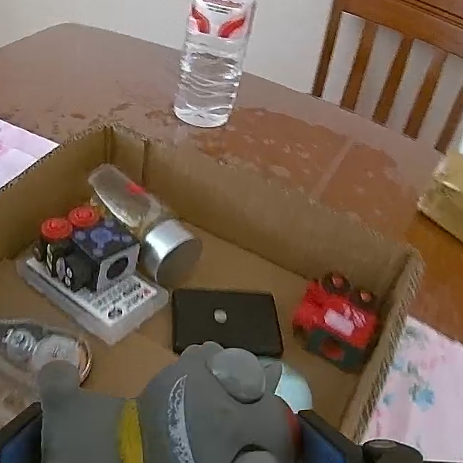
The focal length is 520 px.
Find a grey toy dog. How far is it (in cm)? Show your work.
Position in the image: (205, 445)
Endpoints: (42, 444), (297, 444)
Size in pixels = 297 − 42 = 255 px
Actual size ≈ 5.8 cm
Depth = focal length × actual size ÷ size in pixels = 520 × 5.8 ÷ 255 = 11.8 cm
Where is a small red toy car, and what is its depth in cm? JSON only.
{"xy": [332, 319], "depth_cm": 30.6}
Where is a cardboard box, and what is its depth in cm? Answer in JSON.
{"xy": [267, 237], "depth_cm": 36.9}
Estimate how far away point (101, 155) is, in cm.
38.7
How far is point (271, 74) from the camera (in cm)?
125.9
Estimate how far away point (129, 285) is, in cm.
32.8
